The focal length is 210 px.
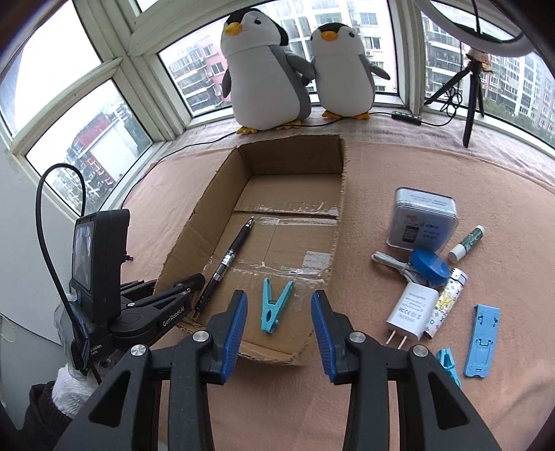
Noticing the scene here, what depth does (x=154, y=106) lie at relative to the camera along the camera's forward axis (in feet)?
1.638

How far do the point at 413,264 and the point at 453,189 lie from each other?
0.171m

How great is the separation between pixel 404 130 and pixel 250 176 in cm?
31.9

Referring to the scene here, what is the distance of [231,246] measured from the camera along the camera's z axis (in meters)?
0.261

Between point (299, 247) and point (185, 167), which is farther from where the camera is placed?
point (185, 167)

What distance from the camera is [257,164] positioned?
0.325 meters

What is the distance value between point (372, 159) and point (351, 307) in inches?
9.28

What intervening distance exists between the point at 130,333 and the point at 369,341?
0.487 ft

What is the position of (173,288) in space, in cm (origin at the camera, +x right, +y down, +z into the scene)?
(-10.6, 4.9, 19.6)

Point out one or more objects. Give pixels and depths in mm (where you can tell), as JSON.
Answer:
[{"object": "silver tin", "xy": [423, 222], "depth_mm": 171}, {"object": "blue cap", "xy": [429, 265], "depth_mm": 161}, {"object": "small stick", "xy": [466, 243]}, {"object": "blue stand", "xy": [483, 340]}, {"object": "clothespin", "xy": [274, 305], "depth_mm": 199}, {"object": "tripod", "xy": [471, 104]}]

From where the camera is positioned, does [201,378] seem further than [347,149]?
No

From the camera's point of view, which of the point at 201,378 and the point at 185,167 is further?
the point at 185,167

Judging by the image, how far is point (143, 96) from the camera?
1.493 feet

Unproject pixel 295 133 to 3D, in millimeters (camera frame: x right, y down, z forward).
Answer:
(36, -220, 403)

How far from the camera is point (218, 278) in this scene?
0.240 metres

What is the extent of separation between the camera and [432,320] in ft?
0.512

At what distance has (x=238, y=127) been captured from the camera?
49.8 centimetres

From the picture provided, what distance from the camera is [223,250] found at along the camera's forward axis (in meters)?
0.278
